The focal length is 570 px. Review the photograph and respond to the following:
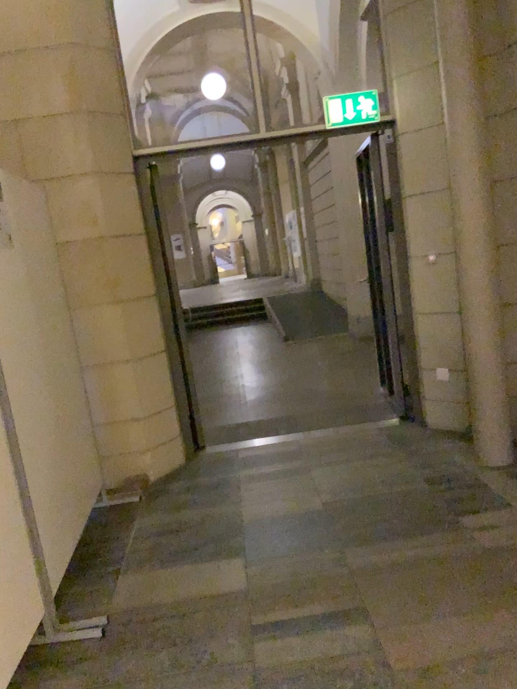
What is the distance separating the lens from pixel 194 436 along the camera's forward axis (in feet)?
14.4

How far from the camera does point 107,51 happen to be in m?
3.61

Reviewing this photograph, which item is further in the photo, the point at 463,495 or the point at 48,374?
the point at 463,495

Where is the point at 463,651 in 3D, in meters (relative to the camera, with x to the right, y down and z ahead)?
(0.69, 1.06, 1.93)

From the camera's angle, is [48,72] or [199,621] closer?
[199,621]

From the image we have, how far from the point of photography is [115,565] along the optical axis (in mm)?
2799

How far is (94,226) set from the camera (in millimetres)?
3637

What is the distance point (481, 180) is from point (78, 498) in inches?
109

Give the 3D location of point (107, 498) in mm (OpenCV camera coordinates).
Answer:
(-948, 1021, 3645)

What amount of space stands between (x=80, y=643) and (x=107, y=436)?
5.55ft

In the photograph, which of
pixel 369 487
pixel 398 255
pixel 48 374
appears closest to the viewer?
pixel 48 374

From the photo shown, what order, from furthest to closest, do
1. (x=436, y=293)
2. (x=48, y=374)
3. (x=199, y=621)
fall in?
(x=436, y=293), (x=48, y=374), (x=199, y=621)

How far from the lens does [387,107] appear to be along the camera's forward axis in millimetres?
3949

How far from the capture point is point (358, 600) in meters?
2.27

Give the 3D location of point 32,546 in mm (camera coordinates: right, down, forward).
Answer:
(-863, 804, 2205)

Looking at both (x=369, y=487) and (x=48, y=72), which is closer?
(x=369, y=487)

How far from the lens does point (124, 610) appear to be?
7.93 ft

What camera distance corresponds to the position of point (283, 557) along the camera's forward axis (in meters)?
2.67

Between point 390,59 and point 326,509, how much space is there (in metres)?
2.94

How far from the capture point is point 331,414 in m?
4.70

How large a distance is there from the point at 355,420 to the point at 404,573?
2.13 m

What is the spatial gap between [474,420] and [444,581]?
4.46 ft

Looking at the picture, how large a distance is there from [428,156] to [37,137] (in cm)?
247
